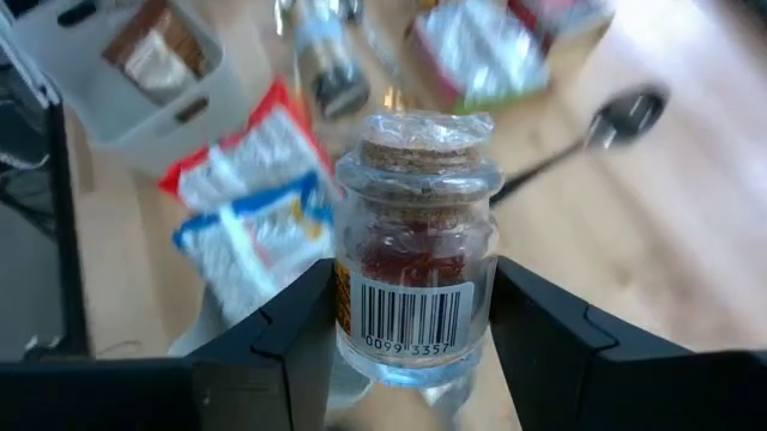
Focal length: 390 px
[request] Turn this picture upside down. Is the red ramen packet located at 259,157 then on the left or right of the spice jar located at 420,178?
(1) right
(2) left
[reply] (1) right
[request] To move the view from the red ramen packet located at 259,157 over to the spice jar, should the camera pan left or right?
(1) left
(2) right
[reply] (2) right
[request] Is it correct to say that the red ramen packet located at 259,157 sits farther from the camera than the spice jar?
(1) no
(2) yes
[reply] (2) yes
